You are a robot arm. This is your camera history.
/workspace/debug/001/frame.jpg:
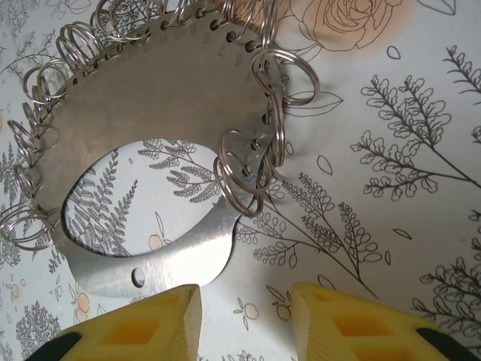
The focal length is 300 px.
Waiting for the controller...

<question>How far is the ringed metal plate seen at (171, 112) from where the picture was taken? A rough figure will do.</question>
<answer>129 mm</answer>
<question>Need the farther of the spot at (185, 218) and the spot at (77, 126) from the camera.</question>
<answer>The spot at (77, 126)</answer>
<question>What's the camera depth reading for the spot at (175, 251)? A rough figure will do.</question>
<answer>127 mm</answer>
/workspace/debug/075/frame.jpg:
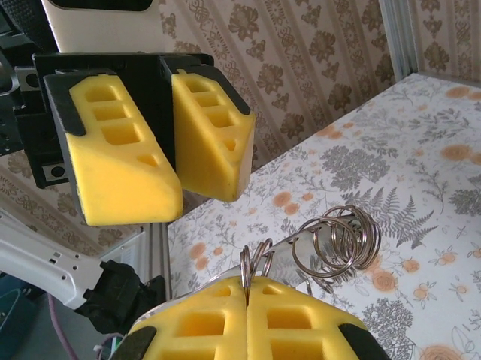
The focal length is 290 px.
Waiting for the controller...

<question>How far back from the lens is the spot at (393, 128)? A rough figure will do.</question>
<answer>588 mm</answer>
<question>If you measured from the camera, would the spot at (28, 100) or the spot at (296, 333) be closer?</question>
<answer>The spot at (296, 333)</answer>
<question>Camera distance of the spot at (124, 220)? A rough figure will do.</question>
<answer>96 mm</answer>
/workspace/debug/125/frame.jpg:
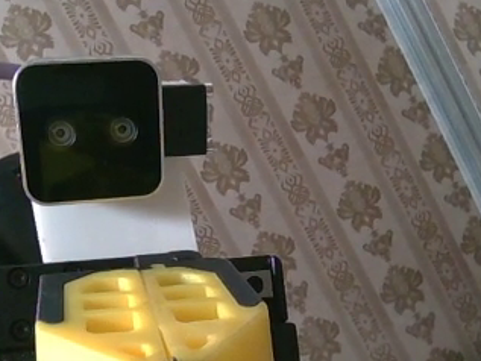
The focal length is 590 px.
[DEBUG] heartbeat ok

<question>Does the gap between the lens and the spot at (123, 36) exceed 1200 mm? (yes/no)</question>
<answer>No</answer>
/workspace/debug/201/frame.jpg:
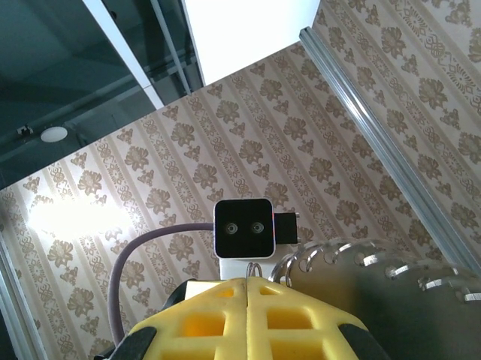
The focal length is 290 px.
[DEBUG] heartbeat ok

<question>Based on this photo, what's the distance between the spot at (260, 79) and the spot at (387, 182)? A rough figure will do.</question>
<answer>458 mm</answer>
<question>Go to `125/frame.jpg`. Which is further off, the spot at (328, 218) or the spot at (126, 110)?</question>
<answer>The spot at (328, 218)</answer>
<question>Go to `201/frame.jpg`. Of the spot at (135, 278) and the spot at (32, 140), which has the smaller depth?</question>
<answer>The spot at (135, 278)</answer>
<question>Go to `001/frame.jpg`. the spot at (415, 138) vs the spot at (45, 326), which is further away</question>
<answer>The spot at (45, 326)</answer>
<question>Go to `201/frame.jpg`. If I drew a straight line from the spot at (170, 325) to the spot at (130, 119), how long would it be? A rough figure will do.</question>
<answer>3662 mm</answer>
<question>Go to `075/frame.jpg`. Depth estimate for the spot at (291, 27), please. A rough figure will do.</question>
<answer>644 mm</answer>
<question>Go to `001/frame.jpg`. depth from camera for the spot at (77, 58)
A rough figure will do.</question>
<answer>167 mm</answer>
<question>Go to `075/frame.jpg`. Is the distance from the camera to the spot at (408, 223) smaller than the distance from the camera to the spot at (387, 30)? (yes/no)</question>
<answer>Yes</answer>
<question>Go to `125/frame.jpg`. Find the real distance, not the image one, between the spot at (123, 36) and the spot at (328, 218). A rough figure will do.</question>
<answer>367 mm</answer>
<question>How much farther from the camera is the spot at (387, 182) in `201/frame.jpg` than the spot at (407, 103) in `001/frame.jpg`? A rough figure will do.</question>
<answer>710 mm</answer>
